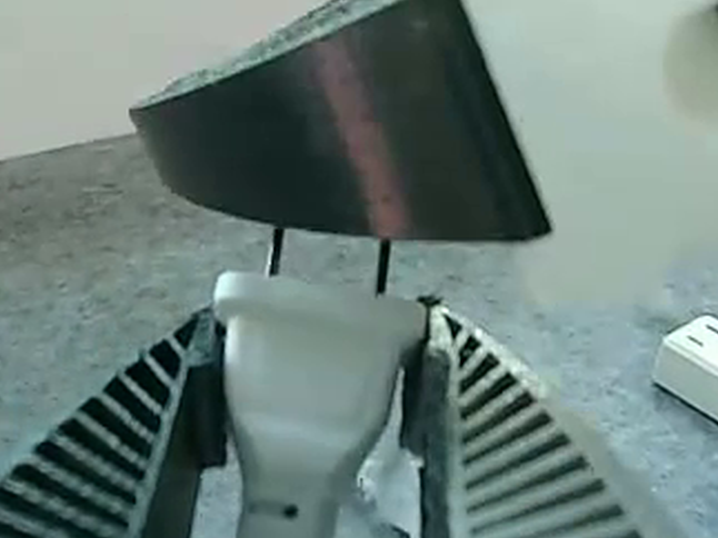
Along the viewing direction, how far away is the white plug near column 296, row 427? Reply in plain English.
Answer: Approximately 11.9 centimetres.
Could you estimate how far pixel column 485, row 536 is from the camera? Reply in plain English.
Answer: 9.2 centimetres from the camera.
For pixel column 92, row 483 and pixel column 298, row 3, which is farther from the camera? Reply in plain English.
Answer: Pixel column 298, row 3 is more distant.
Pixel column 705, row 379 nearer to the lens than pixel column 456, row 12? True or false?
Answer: false
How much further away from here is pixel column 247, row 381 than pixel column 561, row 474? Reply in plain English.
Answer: Around 2.2 centimetres, I think.
